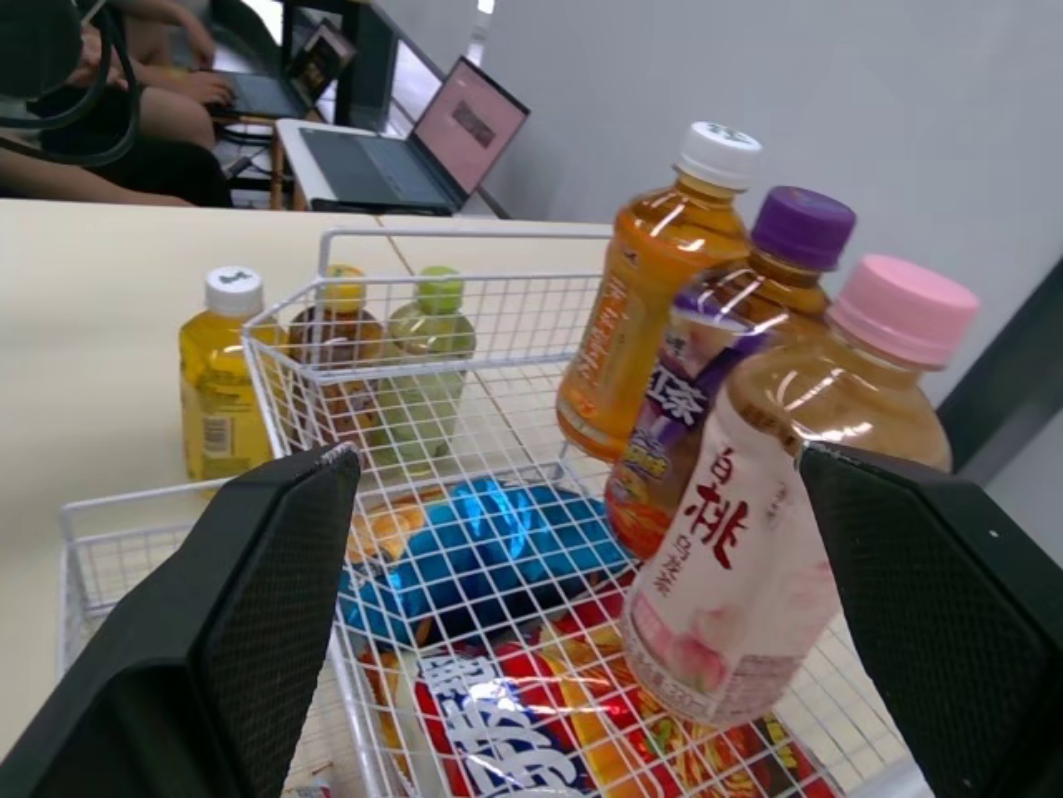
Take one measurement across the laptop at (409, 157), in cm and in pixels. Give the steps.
Real span ≈ 35.2 cm
Endpoints: (333, 192), (523, 105)
Span in pixels = √((523 − 333)² + (192 − 105)²) = 209 px
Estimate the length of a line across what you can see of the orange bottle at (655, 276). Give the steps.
Real span ≈ 16.2 cm
Endpoints: (561, 427), (744, 135)
Span in pixels = √((744 − 561)² + (427 − 135)²) = 345 px
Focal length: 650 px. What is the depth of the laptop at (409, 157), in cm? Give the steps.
Distance from the camera = focal length × real span ÷ span in pixels = 650 × 35.2 ÷ 209 = 109.5 cm
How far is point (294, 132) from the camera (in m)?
1.178
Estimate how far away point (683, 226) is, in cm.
27.7
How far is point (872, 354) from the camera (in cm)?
17.7
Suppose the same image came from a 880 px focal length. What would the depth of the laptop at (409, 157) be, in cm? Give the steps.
Distance from the camera = focal length × real span ÷ span in pixels = 880 × 35.2 ÷ 209 = 148.2 cm
